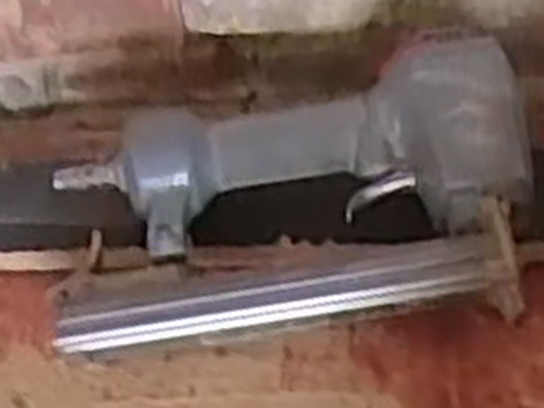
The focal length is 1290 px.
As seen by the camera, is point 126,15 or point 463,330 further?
point 126,15

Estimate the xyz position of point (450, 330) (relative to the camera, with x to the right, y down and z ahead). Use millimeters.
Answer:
(86, 61, 622)

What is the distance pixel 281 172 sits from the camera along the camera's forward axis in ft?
2.142

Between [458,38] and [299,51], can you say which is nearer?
[458,38]

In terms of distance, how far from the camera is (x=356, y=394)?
1.949 ft

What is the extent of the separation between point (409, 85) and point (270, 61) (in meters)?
0.144

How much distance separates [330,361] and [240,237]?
86 millimetres

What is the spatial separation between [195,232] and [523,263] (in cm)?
16.7

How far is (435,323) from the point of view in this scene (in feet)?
2.051

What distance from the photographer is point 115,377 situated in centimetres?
60.9

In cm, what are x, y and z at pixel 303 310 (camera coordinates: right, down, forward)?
(1.4, 4.9, 58.2)

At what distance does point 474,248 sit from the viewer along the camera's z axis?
0.590 meters

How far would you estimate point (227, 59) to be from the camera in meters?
0.768

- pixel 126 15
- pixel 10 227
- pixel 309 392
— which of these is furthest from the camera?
pixel 126 15

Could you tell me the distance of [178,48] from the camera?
75.8 centimetres

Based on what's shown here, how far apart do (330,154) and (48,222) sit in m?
0.151

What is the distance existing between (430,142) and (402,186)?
27 millimetres

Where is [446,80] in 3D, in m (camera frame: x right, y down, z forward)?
(0.086, -0.061, 0.633)

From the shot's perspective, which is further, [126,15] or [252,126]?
[126,15]

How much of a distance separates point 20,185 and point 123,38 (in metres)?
0.118

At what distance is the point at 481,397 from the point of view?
1.940ft

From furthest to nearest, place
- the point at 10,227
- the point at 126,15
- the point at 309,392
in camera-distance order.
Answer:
1. the point at 126,15
2. the point at 10,227
3. the point at 309,392

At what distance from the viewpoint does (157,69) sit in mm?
767
